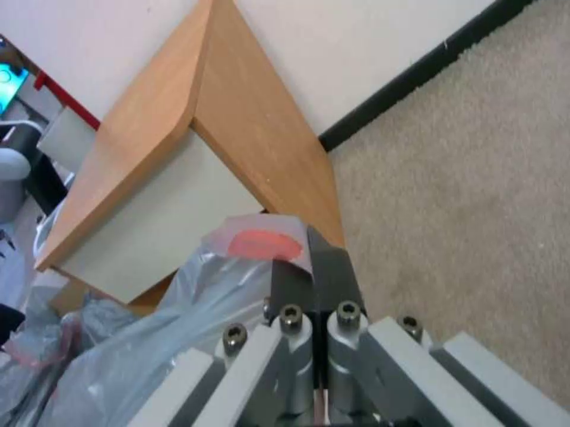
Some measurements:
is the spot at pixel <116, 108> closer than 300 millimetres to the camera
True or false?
False
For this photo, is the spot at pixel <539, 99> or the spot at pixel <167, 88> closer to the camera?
The spot at pixel <167, 88>
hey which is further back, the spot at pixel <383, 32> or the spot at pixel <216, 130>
The spot at pixel <383, 32>
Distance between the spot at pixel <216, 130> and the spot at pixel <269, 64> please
Around 333 millimetres
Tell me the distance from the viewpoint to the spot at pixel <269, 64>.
Around 665 millimetres
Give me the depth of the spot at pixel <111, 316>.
Around 736 millimetres
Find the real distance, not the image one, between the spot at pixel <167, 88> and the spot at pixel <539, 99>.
Around 718 millimetres
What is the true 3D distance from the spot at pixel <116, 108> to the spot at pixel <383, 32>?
Around 649 millimetres
